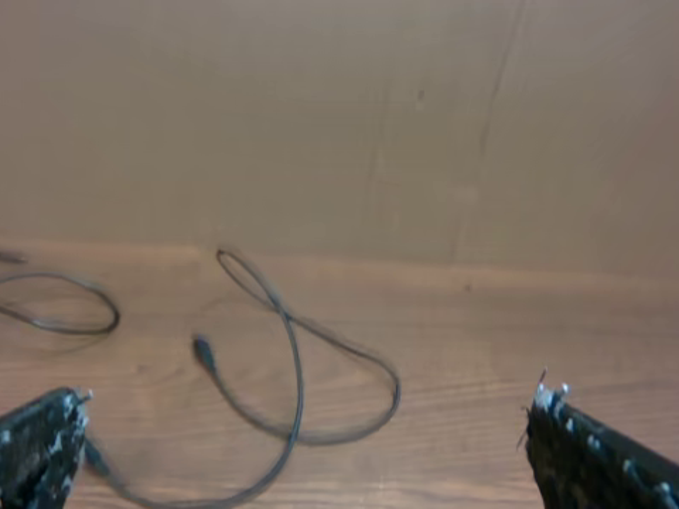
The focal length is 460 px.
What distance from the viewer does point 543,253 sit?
72.2 centimetres

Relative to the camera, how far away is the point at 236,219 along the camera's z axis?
62.5cm

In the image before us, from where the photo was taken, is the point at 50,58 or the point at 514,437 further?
the point at 50,58

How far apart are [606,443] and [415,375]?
0.388m

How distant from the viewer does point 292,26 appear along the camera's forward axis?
0.535 m

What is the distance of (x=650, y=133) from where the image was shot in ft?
2.174

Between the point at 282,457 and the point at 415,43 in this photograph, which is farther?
the point at 415,43

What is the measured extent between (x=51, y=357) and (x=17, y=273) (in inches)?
6.78

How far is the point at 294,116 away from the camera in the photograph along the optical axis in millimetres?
579

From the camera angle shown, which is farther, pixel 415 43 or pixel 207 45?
pixel 415 43

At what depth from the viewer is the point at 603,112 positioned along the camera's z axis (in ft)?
2.097

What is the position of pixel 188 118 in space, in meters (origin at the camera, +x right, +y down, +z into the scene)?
(-0.188, -0.170, 0.561)

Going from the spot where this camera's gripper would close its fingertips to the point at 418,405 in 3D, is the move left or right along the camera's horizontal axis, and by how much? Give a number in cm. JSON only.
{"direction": "right", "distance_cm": 7.6}

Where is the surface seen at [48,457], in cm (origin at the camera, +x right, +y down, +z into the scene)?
(-5.3, 3.7, 8.0)

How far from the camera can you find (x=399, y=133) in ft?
1.997

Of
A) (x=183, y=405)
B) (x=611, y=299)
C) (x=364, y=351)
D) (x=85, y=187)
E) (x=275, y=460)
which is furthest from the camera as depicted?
(x=611, y=299)

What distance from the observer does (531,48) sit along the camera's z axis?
0.589 meters

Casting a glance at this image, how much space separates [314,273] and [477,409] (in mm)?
270

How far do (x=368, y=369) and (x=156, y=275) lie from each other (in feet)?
0.939

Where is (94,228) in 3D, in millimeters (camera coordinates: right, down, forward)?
(-332, -35, 601)

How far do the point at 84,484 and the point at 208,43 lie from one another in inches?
18.30

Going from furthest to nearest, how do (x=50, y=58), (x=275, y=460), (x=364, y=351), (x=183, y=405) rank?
(x=50, y=58) → (x=364, y=351) → (x=183, y=405) → (x=275, y=460)

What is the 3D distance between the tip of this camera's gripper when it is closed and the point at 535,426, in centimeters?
4.7

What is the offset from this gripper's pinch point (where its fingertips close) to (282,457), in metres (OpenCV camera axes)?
(-0.037, 0.118, 0.245)

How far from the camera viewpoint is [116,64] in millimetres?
523

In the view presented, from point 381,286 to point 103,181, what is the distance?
0.385 meters

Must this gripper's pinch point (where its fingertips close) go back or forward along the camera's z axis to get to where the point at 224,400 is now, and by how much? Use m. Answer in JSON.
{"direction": "forward", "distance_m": 0.290}
